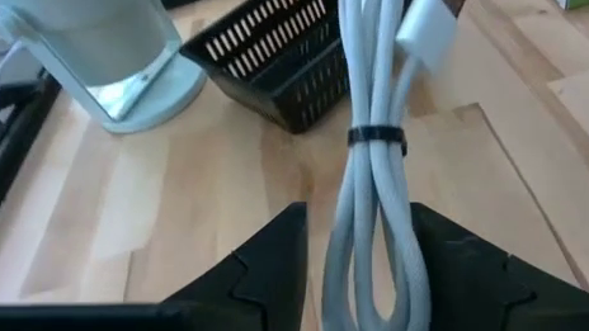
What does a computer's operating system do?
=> It manages the computer's hardware and lets other programs run on it.
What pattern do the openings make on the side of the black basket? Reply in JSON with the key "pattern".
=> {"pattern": "rows of narrow slots"}
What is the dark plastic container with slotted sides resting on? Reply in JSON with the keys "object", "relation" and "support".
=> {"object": "dark slotted container", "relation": "on", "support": "wooden surface"}
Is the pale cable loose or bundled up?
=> The cable is looped and bundled up with a tie around it.
how far sideways is the USB plug at (433, 10) from the tool tip
Roughly is fine. Use a full sentence.
=> The arm's lateral step to align the jaws with the USB plug at (433, 10) is 2 cm right.
Depth estimate for the USB plug at (433, 10), please. Roughly is fine. Use a full sentence.
=> The estimated depth of the USB plug at (433, 10) from the camera is 11 cm.
